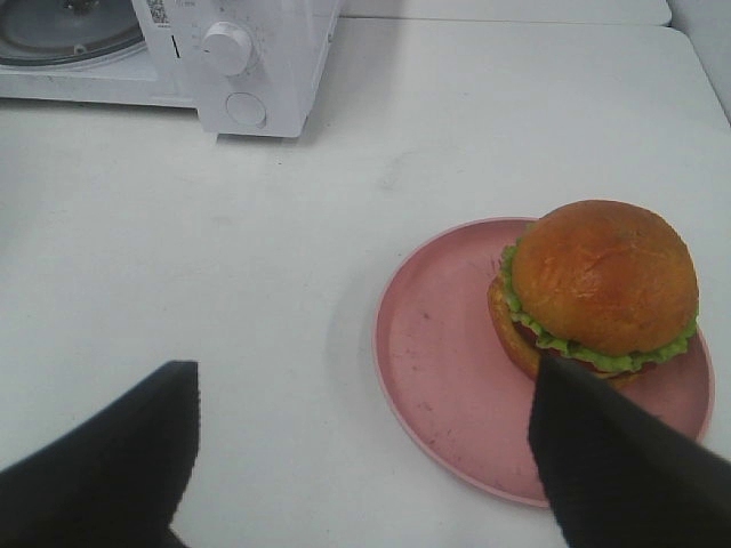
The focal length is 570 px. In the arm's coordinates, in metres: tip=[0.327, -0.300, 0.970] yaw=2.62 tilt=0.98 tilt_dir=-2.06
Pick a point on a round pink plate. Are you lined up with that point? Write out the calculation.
Round pink plate: at (446, 378)
Where the gripper would land, going straight down: below the image
Error right in the image ~ 0.050 m
Error up in the image ~ 0.105 m
Image right, in the arm's axes = (cos(yaw), sin(yaw)) = (cos(2.62), sin(2.62)) = (-0.867, 0.498)
Image up, in the arm's axes = (-sin(yaw), cos(yaw)) = (-0.498, -0.867)
Move = error right * image right + error up * image up = 0.050 * (-0.867, 0.498) + 0.105 * (-0.498, -0.867) = (-0.096, -0.066) m
New position = tip + move = (0.327, -0.300) + (-0.096, -0.066) = (0.231, -0.366) m
Distance to move = sqrt((-0.096)**2 + (-0.066)**2) = 0.116 m
Lined up (within 0.02 m)? 0.116 >= 0.02, so no
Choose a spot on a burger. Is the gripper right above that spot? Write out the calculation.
Burger: at (600, 287)
Where the gripper would land, going straight down: below the image
Error right in the image ~ 0.129 m
Error up in the image ~ 0.121 m
Image right, in the arm's axes = (cos(yaw), sin(yaw)) = (cos(2.62), sin(2.62)) = (-0.867, 0.498)
Image up, in the arm's axes = (-sin(yaw), cos(yaw)) = (-0.498, -0.867)
Move = error right * image right + error up * image up = 0.129 * (-0.867, 0.498) + 0.121 * (-0.498, -0.867) = (-0.172, -0.041) m
New position = tip + move = (0.327, -0.300) + (-0.172, -0.041) = (0.155, -0.341) m
Distance to move = sqrt((-0.172)**2 + (-0.041)**2) = 0.177 m
Lined up (within 0.02 m)? 0.177 >= 0.02, so no
